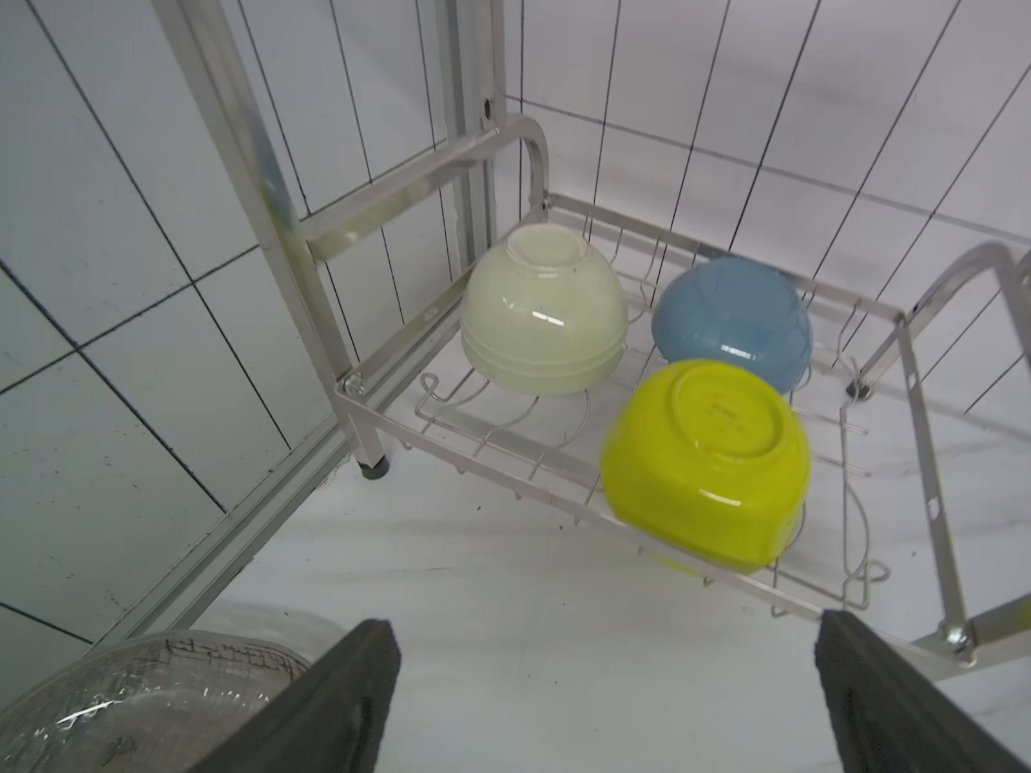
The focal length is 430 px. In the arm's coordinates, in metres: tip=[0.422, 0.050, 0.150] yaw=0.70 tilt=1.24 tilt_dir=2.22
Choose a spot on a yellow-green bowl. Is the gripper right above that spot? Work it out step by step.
Yellow-green bowl: pixel (705, 462)
Going straight down, the gripper lands at: (535, 734)
Gap right in the picture ≈ 0.065 m
Gap up in the picture ≈ 0.081 m
Picture right, in the arm's axes = (cos(yaw), sin(yaw)) = (cos(0.70), sin(0.70)) = (0.765, 0.644)
Picture up, in the arm's axes = (-sin(yaw), cos(yaw)) = (-0.644, 0.765)
Move = gap right × picture right + gap up × picture up = 0.065 × (0.765, 0.644) + 0.081 × (-0.644, 0.765) = (-0.002, 0.104) m
Goal = tip + move = (0.422, 0.050) + (-0.002, 0.104) = (0.420, 0.154) m
Distance to move = √((-0.002)² + 0.104²) = 0.104 m
Lined up (within 0.02 m)? 0.104 ≥ 0.02, so no
